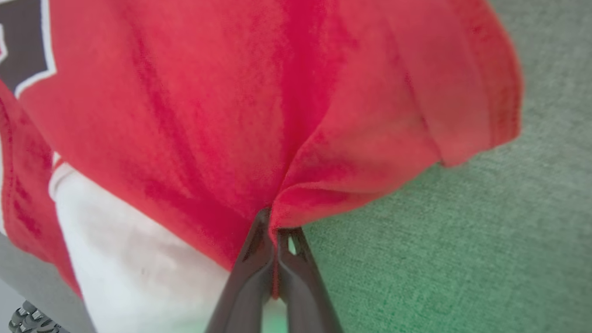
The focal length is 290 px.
<question>nearer the camera? point x=28, y=213 or point x=535, y=89
Options: point x=535, y=89 | point x=28, y=213</question>
<answer>point x=535, y=89</answer>
<question>What depth does the camera see point x=463, y=245 at?
Options: 3.5in | 6.3in</question>
<answer>3.5in</answer>
<question>From where this photo was taken, how far away is point x=440, y=322?
Options: 3.6in | 1.8in</question>
<answer>3.6in</answer>
